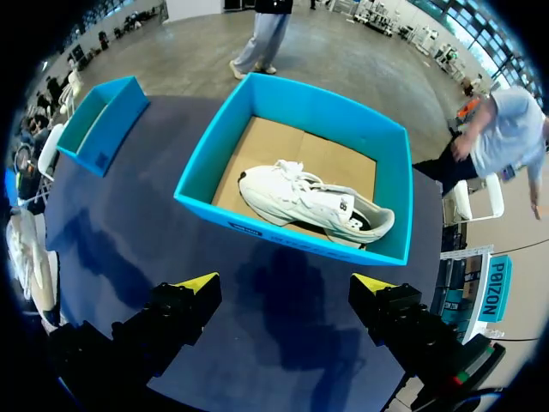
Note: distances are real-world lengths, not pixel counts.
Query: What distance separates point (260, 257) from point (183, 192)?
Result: ~7.6 inches
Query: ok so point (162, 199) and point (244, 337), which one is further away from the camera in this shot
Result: It would be point (162, 199).
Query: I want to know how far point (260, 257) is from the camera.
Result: About 13.7 inches.
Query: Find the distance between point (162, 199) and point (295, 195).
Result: I'd say 12.1 inches.
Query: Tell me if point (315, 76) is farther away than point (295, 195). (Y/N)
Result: Y
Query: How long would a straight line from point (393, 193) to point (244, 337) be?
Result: Around 17.0 inches.
